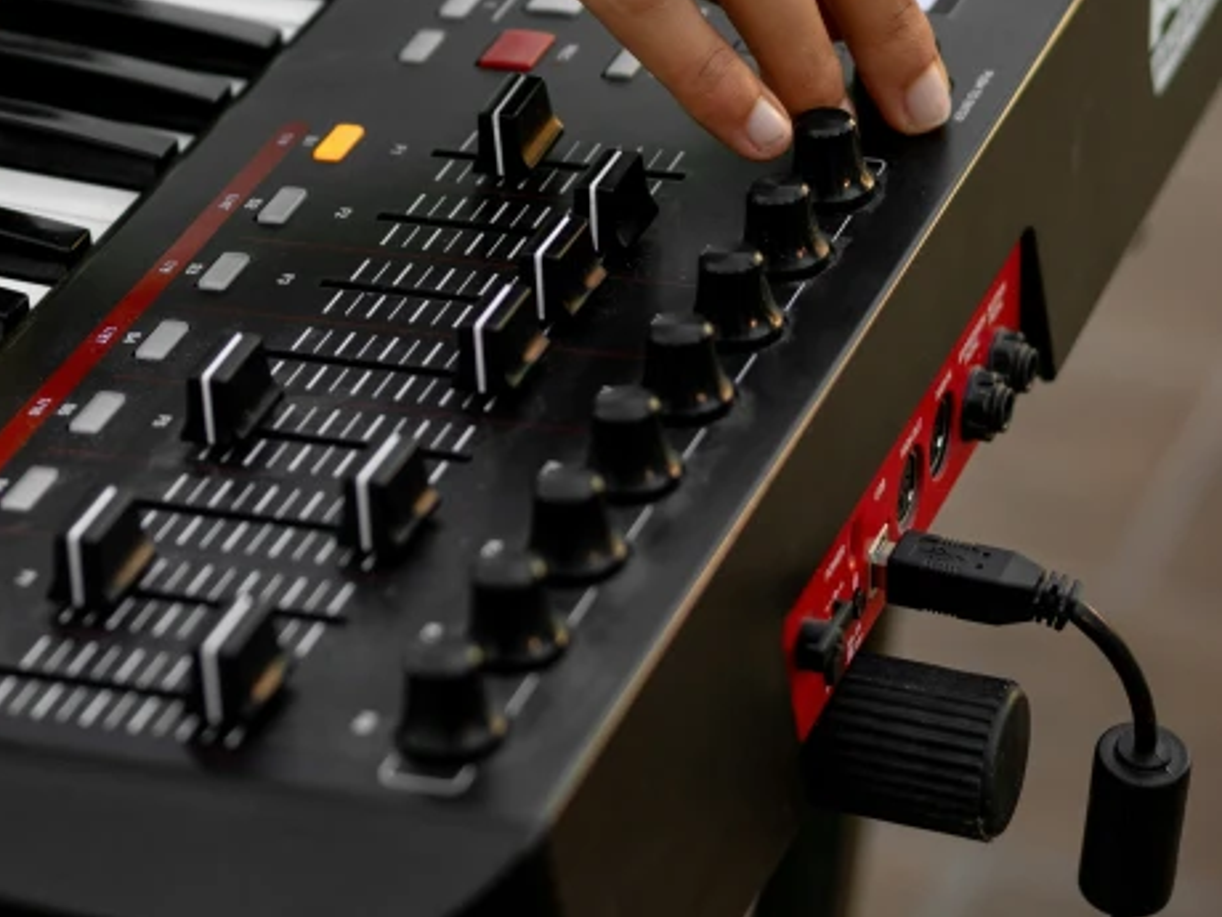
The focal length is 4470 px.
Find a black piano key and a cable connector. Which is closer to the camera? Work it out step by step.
Black piano key: at (65, 78), depth ≈ 105.9 cm
Cable connector: at (973, 583), depth ≈ 92.0 cm
Compare the depths: 92.0 < 105.9
Answer: cable connector
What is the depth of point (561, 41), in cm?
103.0
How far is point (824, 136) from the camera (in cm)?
94.5
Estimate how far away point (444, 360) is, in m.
0.901
